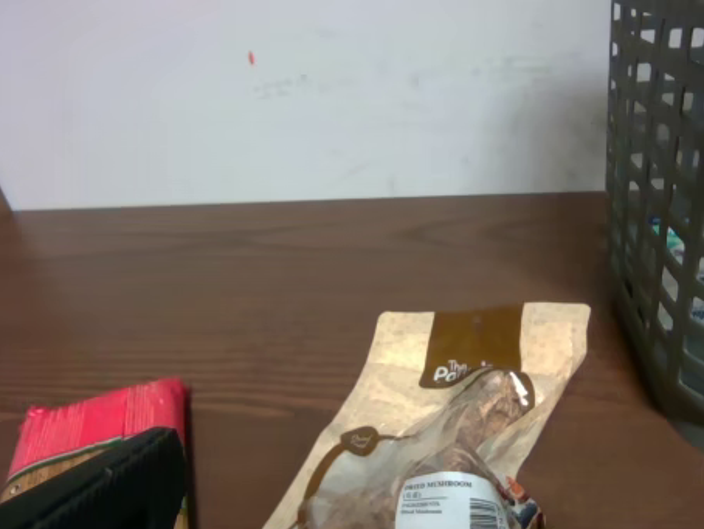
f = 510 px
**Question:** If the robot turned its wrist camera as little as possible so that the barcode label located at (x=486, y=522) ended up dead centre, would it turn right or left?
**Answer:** right

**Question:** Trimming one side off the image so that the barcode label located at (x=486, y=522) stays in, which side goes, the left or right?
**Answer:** left

